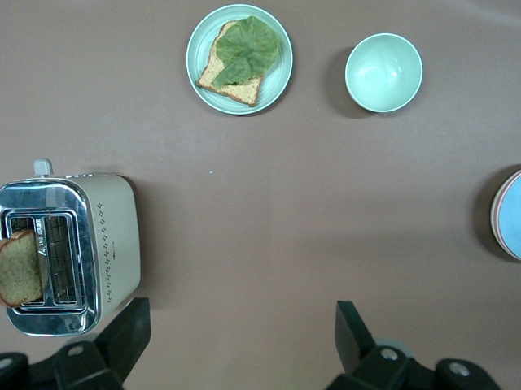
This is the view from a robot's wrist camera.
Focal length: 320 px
Q1. Tell me the width of the light blue plate near [275, 80] in the real world.
Options: 53.8 cm | 20.0 cm | 32.8 cm
A1. 20.0 cm

